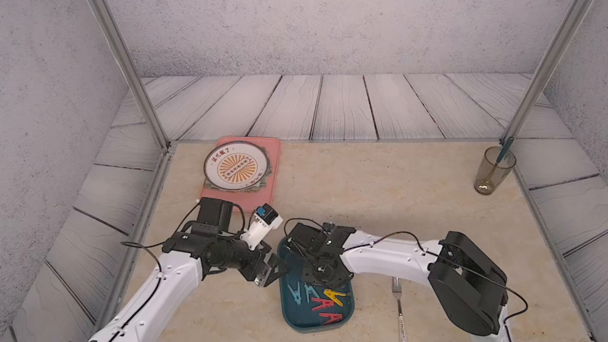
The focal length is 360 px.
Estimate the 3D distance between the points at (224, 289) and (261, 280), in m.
0.237
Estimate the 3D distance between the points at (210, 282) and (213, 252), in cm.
35.8
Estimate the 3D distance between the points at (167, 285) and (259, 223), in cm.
24.6
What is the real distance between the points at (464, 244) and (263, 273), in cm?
38.9
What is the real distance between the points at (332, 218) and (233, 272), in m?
0.384
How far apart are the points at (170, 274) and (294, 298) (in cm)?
41.6
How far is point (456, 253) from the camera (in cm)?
55.8
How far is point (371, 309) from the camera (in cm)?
87.5
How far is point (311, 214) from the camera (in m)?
1.051
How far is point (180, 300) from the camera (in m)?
0.537
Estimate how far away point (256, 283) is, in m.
0.732
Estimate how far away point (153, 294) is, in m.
0.495
